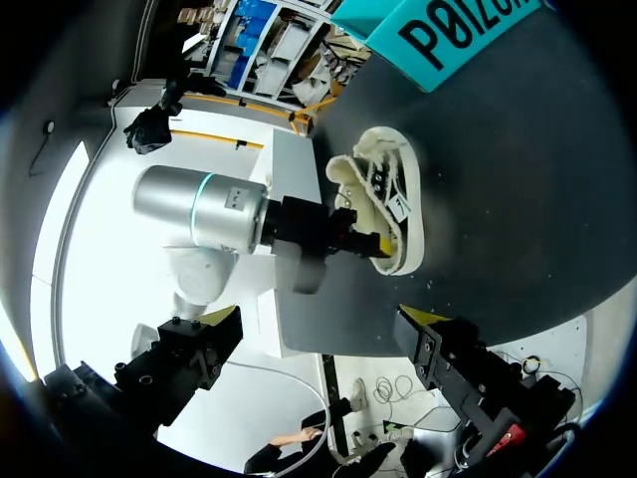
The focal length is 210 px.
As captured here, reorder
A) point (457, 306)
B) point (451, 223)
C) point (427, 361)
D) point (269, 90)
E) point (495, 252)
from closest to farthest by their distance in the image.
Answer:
1. point (427, 361)
2. point (495, 252)
3. point (457, 306)
4. point (451, 223)
5. point (269, 90)

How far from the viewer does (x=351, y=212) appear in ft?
0.810

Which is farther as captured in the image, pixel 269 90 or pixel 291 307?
pixel 269 90

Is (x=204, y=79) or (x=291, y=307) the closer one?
(x=291, y=307)

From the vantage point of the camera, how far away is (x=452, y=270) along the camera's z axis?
9.51 inches

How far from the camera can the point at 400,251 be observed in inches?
10.75

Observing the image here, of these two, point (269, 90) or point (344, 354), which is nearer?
point (344, 354)

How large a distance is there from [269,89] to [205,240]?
236.0 centimetres

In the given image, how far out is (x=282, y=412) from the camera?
1264mm

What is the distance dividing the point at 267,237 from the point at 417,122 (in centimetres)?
31.3

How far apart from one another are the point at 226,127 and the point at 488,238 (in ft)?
7.785

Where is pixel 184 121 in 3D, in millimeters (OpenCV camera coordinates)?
(-1425, -1209, 1633)

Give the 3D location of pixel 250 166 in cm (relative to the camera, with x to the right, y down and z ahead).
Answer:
(-67.8, -68.2, 189.9)

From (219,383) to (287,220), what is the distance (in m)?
1.607

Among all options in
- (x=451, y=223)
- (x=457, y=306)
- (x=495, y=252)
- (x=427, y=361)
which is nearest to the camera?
(x=427, y=361)

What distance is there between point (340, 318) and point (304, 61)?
8.843ft

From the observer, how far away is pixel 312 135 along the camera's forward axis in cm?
66.1

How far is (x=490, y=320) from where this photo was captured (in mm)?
180

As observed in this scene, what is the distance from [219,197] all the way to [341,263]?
31.1 cm

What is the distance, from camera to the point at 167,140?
1.079 metres

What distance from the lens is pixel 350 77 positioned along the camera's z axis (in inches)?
57.56

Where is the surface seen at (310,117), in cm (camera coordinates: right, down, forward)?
(-11.7, -143.2, 222.9)

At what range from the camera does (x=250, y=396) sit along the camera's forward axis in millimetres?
1219
